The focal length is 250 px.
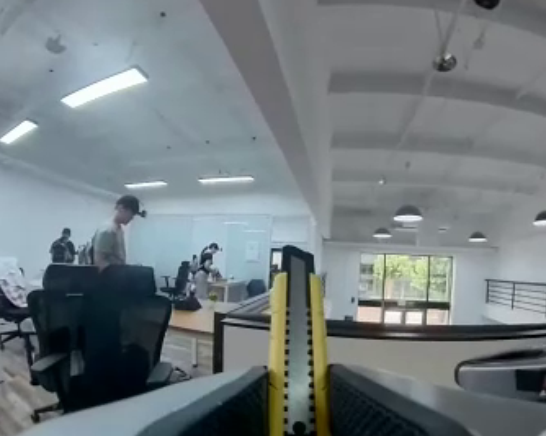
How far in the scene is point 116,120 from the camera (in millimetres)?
4447

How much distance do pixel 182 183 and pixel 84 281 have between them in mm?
6042

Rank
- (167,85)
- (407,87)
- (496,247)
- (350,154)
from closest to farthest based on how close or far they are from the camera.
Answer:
(407,87) < (167,85) < (350,154) < (496,247)

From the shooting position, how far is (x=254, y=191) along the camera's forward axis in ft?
21.591

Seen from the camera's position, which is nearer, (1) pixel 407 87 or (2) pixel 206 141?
(1) pixel 407 87

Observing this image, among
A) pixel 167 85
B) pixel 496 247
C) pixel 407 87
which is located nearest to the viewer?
pixel 407 87

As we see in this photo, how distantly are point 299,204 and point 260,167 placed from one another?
1.461 metres

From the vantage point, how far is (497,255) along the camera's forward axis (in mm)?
5946

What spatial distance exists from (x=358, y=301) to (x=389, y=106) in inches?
205.78

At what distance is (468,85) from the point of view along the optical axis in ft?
9.410

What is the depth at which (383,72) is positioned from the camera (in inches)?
121.53

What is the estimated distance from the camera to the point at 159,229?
6649 millimetres

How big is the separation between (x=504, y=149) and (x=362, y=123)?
10.742 feet

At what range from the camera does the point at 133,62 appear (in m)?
3.057

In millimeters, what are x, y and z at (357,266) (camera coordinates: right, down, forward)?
(2468, 1420, 6847)

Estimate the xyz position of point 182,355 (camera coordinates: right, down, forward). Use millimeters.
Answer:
(-1242, 1776, 2889)

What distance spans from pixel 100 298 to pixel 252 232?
16.531 feet

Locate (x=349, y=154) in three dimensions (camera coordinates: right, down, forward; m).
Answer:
(1.695, -1.482, 5.412)

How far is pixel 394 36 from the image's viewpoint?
2461 mm

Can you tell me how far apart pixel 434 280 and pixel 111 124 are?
9081 mm

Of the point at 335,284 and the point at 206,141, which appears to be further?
the point at 335,284

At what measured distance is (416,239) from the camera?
655.7 cm
